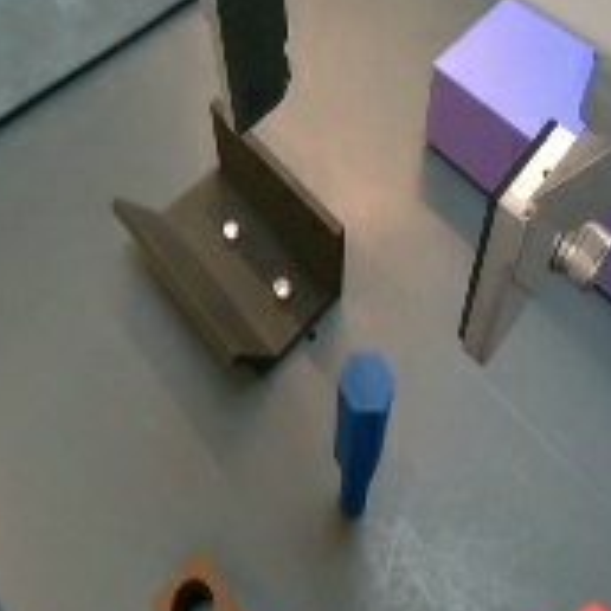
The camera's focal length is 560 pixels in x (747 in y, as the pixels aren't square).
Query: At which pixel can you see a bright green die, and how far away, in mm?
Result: The camera can't see the bright green die from here.
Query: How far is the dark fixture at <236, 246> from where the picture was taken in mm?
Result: I'd estimate 368 millimeters.
